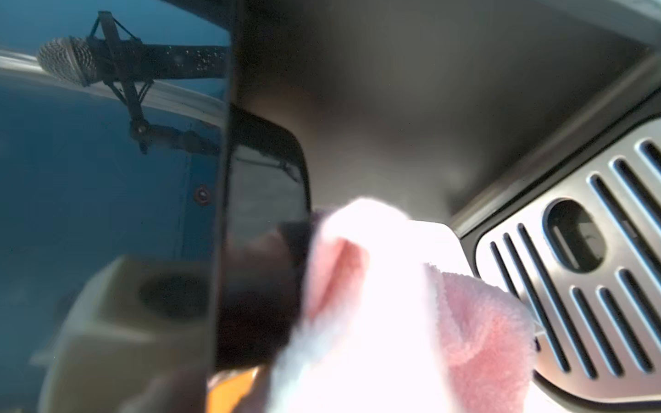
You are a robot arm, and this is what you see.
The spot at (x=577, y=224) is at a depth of 138 millimetres.
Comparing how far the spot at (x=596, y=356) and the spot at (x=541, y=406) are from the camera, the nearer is the spot at (x=596, y=356).
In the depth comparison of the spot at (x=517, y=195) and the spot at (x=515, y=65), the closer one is the spot at (x=515, y=65).
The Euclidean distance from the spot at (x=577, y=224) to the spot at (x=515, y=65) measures 76 millimetres.
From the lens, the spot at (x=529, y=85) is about 118 millimetres away.
